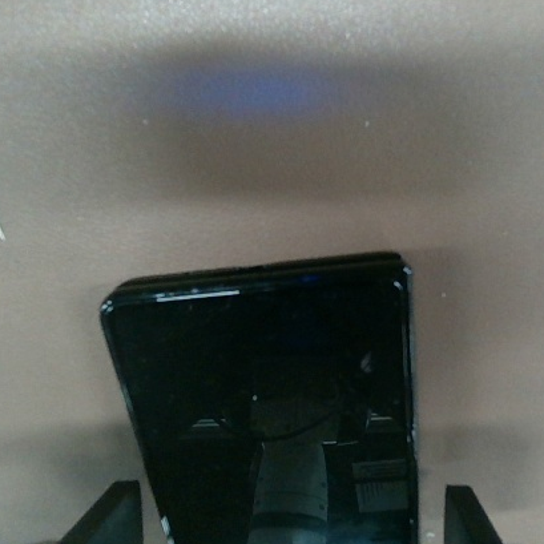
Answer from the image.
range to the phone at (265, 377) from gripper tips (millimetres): 59
